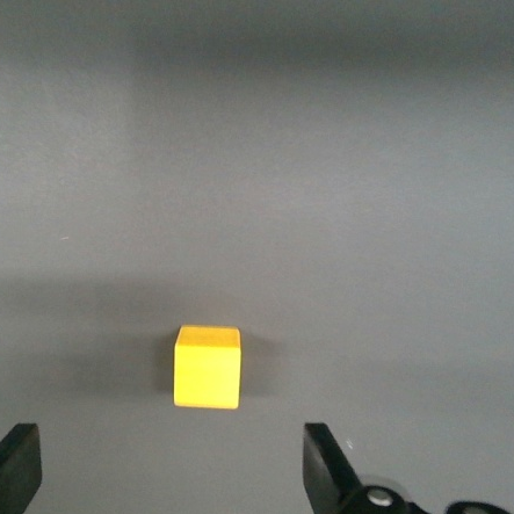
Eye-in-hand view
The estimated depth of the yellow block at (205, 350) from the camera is 34 cm.
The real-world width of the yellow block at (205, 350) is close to 5 cm.
